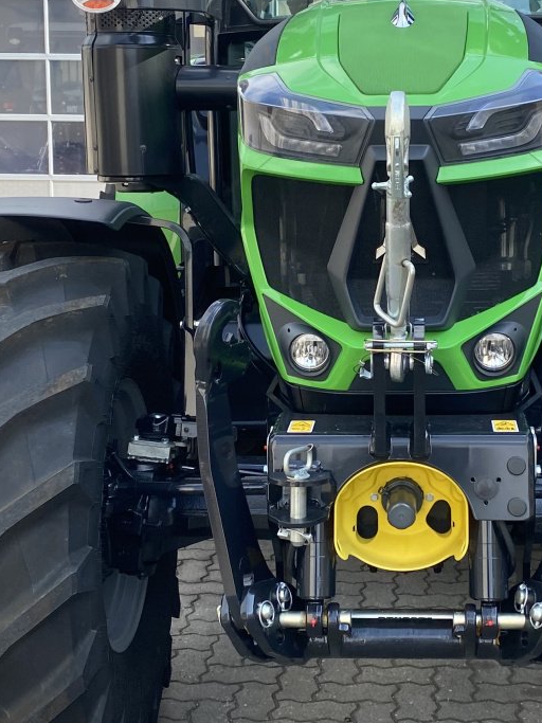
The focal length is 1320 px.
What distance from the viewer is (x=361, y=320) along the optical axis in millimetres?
2668

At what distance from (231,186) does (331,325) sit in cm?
97

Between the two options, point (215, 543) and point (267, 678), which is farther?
point (267, 678)

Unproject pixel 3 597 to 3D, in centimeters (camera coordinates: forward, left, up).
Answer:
(265, 52, -46)

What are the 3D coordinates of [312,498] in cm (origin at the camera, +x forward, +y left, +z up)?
(261, -8, -27)

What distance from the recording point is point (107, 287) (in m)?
2.98

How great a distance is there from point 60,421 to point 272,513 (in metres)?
0.48

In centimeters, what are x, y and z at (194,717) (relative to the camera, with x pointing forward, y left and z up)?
(355, 20, -94)

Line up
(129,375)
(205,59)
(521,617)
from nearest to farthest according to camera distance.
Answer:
1. (521,617)
2. (129,375)
3. (205,59)

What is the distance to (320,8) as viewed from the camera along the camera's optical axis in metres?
3.17

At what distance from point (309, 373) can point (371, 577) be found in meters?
1.97

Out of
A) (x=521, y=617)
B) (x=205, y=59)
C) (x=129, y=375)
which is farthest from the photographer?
(x=205, y=59)

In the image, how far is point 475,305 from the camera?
8.87 feet

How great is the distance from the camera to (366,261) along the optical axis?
2.69m

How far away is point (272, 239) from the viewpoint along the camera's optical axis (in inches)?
109

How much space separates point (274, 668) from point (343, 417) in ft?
4.43

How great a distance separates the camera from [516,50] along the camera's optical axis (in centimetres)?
282

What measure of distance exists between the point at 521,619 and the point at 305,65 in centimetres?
123

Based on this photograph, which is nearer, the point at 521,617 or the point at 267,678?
the point at 521,617

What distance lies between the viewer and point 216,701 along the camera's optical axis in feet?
12.0

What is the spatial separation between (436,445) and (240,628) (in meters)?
0.54

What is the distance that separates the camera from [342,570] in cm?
452

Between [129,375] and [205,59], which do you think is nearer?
[129,375]
